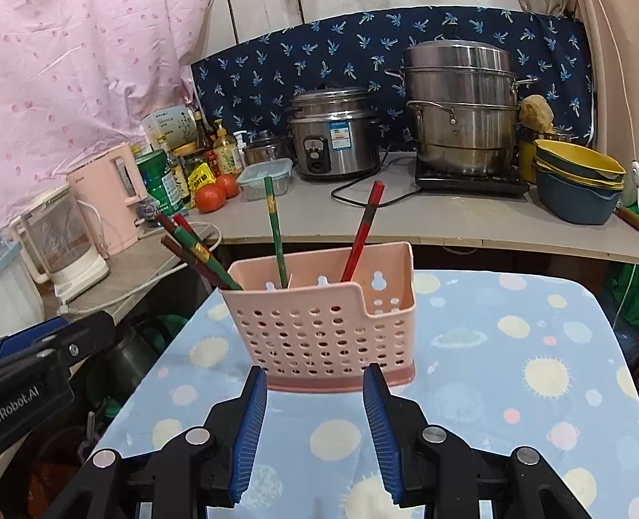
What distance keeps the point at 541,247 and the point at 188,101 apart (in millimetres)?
1306

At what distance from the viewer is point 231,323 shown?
0.485m

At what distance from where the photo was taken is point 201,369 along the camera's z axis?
15.95 inches

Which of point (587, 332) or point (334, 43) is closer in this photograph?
point (587, 332)

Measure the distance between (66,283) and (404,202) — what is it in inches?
30.13

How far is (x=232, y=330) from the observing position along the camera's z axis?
470 mm

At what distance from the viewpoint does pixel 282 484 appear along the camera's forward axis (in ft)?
0.817

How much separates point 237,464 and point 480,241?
0.555 meters

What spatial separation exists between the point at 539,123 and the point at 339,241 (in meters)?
0.630

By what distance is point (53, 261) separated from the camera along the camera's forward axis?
0.514m

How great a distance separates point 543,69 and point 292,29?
0.833 m

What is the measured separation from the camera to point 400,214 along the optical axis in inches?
25.43

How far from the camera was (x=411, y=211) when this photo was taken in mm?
652

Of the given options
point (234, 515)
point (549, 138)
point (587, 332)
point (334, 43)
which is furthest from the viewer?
point (334, 43)

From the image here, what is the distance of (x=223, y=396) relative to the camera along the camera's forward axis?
0.358 m

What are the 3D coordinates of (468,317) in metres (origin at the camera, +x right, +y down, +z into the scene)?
(0.206, 0.076, 0.403)

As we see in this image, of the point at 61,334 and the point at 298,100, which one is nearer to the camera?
the point at 61,334

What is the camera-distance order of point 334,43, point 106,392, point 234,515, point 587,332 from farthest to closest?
point 334,43 > point 106,392 > point 587,332 > point 234,515

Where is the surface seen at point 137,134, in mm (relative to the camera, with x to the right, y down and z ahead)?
(-631, -460, 933)

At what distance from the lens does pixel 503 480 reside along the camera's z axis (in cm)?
5.7

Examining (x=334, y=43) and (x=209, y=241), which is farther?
(x=334, y=43)

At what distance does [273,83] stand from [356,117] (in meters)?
0.458

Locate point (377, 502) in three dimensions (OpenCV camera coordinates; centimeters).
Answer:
(5.3, 21.1, 21.8)
